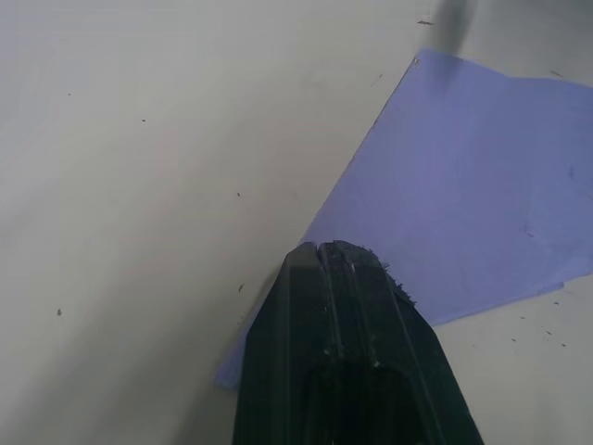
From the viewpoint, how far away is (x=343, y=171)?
0.12 m

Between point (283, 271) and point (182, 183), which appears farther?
point (182, 183)

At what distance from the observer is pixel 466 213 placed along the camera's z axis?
0.360 feet

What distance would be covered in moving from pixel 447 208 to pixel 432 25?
11.5 cm

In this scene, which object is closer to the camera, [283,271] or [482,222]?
[283,271]

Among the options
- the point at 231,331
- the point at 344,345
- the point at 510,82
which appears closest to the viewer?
the point at 344,345

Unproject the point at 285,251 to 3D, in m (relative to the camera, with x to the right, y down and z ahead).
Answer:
(-0.003, 0.008, 0.104)

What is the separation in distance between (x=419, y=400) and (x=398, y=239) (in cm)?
5.6

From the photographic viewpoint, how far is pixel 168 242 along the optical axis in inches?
4.01

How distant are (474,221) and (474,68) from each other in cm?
7.8

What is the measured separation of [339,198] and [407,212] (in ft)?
0.07

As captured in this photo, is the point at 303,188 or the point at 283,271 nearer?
the point at 283,271

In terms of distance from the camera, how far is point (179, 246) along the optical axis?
0.10 metres

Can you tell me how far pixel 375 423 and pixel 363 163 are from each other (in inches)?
3.13

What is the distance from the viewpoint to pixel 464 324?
96mm

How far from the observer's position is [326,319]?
0.203 ft

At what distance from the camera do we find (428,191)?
11.3 cm

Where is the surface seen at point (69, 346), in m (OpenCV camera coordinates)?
(-0.055, 0.030, 0.086)

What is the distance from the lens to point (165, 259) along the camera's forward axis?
0.10 metres

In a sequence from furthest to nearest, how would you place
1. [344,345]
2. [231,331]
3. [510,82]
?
1. [510,82]
2. [231,331]
3. [344,345]

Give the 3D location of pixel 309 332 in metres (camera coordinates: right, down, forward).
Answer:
(0.002, 0.018, 0.060)

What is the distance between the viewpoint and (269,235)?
0.11 m

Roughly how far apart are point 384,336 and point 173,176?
0.271ft
